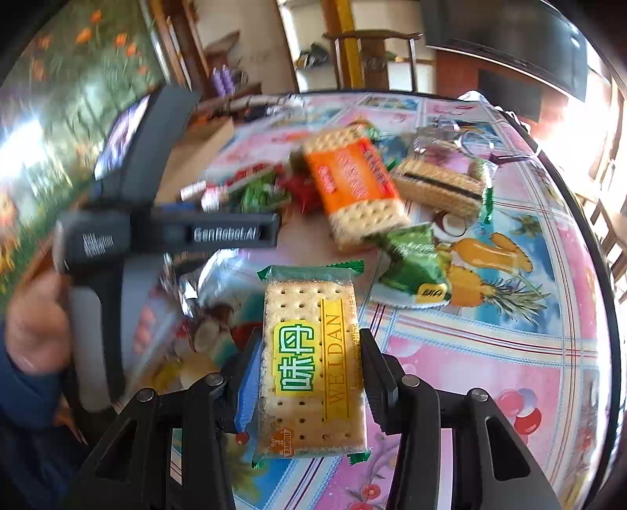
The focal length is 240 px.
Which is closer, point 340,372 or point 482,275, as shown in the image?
point 340,372

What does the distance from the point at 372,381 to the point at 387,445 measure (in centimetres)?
5.0

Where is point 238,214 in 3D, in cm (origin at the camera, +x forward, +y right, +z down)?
(12.3, -3.8, -3.0)

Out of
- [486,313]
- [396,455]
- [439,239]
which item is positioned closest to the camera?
[396,455]

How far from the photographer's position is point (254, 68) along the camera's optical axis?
1315 mm

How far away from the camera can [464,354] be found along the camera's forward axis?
0.367 ft

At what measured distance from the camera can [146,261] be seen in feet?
0.345

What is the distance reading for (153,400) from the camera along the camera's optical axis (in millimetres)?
61

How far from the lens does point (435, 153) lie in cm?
24.1

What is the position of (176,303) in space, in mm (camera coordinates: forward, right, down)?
(174, -109, 27)

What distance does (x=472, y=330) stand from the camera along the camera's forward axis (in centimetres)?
11.9

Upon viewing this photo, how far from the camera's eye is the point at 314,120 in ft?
1.260

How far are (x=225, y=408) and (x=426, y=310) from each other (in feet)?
0.402

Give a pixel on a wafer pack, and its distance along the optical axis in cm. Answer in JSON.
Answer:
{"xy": [439, 184], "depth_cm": 17.7}

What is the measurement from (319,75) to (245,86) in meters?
0.548

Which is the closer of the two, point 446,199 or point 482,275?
point 482,275

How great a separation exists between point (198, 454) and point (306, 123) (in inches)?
18.01

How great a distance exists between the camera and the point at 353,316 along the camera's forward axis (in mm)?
115
